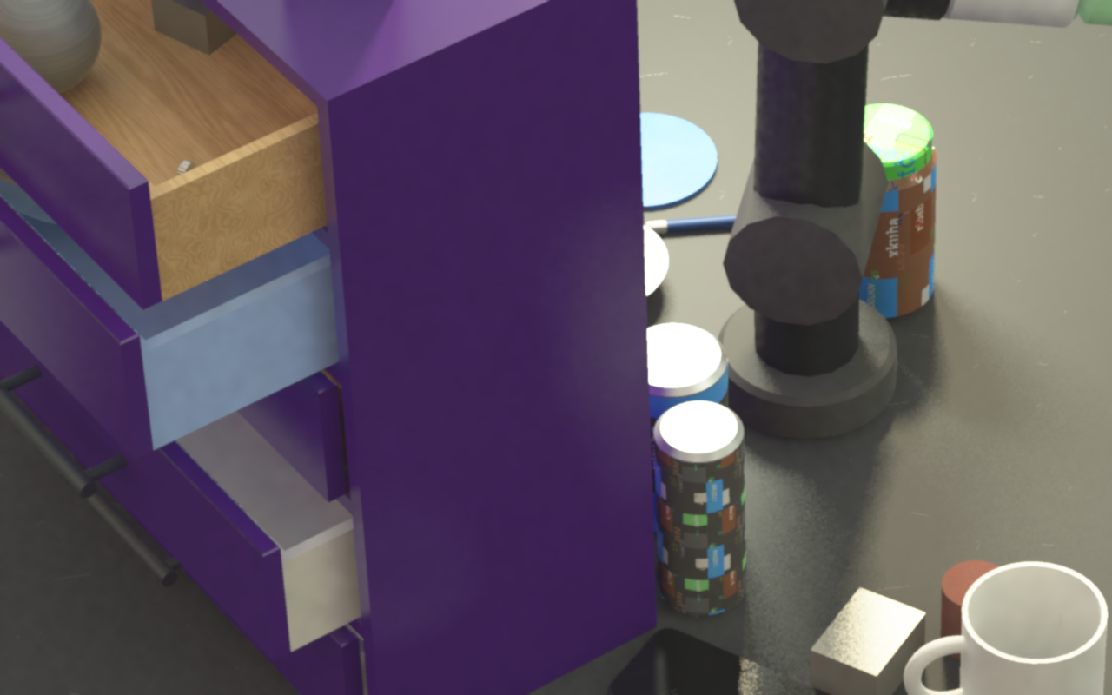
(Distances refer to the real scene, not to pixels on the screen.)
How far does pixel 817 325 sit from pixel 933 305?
152 millimetres

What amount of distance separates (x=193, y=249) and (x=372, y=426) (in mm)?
184

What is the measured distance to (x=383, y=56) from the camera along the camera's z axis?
260.3cm

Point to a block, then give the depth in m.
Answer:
[867, 646], 2.921 m

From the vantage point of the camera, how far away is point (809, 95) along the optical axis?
2951 mm

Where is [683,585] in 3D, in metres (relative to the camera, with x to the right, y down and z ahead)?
(0.076, 0.142, 2.972)

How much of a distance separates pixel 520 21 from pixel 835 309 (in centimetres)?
47.5

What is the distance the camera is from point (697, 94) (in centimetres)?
337.3

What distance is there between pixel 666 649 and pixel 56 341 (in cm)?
46.9

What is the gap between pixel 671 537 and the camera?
295.2 centimetres

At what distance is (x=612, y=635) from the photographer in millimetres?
2965

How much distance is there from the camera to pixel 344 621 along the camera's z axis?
111.83 inches

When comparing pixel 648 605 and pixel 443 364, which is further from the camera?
pixel 648 605

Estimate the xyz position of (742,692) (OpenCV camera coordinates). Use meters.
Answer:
(0.110, 0.204, 2.930)

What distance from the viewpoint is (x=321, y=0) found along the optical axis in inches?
104.00

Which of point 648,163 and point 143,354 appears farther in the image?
point 648,163

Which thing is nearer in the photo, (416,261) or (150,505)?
(416,261)

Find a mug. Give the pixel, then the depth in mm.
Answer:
[1024,635], 2943 mm

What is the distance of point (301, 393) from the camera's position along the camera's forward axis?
2740 mm
